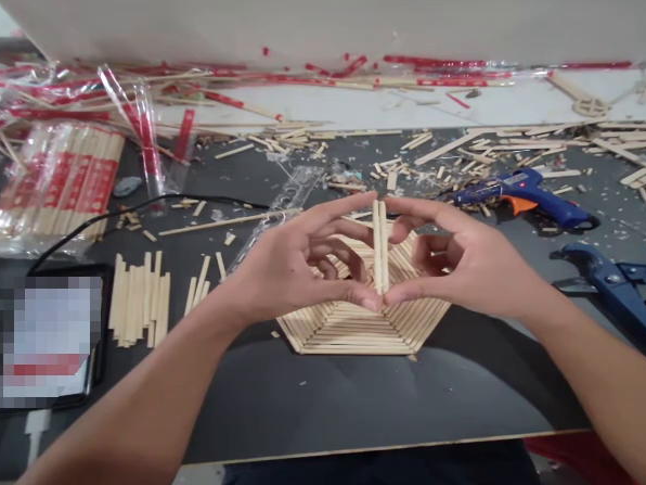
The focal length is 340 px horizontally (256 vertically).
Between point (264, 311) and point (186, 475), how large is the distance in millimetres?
926

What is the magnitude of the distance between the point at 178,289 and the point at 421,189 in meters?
0.293

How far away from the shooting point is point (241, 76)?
521mm

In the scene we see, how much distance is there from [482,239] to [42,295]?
385mm

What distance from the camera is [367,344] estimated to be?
0.281 meters

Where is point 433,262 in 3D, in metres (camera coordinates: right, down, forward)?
(0.090, 0.021, 0.270)

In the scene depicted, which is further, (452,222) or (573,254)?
(573,254)

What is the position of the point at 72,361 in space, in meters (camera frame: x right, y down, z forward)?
(-0.201, 0.128, 0.278)

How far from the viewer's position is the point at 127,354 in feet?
0.986

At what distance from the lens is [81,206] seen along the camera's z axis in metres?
0.383

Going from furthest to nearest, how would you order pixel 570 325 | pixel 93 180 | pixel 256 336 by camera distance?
pixel 93 180
pixel 256 336
pixel 570 325

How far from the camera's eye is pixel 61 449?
20.0 centimetres

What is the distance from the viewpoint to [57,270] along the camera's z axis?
349 mm

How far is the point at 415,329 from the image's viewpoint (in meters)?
0.286

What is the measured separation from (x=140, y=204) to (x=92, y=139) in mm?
120

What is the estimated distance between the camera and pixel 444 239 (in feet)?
0.897

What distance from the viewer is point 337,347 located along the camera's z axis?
0.931ft

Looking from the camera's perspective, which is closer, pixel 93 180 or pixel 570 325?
pixel 570 325

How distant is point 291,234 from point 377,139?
28.5cm

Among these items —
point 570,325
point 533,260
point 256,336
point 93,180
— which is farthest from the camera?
point 93,180

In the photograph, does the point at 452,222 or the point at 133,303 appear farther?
the point at 133,303

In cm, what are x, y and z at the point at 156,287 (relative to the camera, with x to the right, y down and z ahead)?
(-15.7, 5.8, 33.9)

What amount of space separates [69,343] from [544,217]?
0.507 meters
